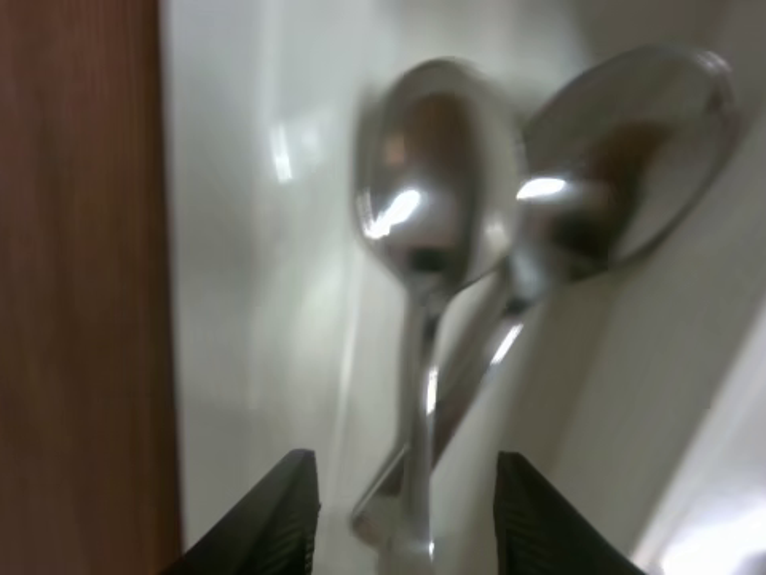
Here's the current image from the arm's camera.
Which way should you move, and how far in each direction, so you point directly at the spoon located at (433, 205)?
=> 0.8 centimeters to the right, 3.9 centimeters up
tcp to the spoon located at (433, 205) along the approach axis, how far
=> About 4.3 centimeters
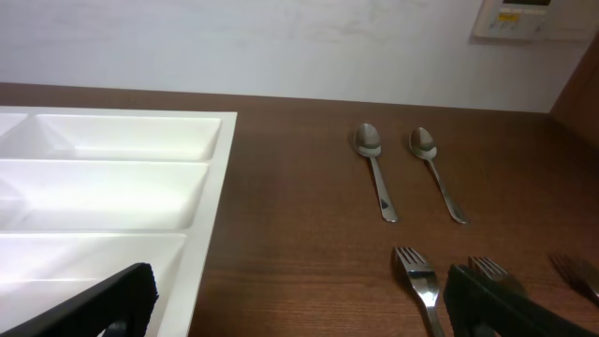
tcp to the spoon located at (367, 139) along the approach axis, how far
=> About 36.1 centimeters
